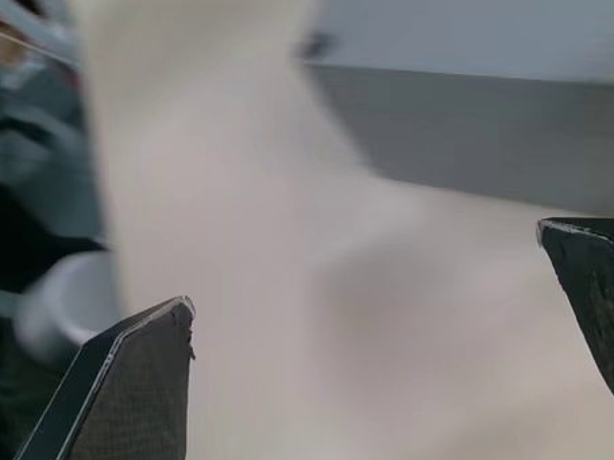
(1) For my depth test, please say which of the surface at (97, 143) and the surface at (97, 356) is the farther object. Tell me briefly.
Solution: The surface at (97, 143) is further away.
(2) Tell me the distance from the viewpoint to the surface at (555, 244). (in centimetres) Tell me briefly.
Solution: Roughly 9.8 centimetres from the viewpoint.
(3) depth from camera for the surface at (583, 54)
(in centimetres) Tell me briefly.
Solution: 8.7 centimetres from the camera.
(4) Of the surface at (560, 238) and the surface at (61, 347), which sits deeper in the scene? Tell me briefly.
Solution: Probably the surface at (61, 347).
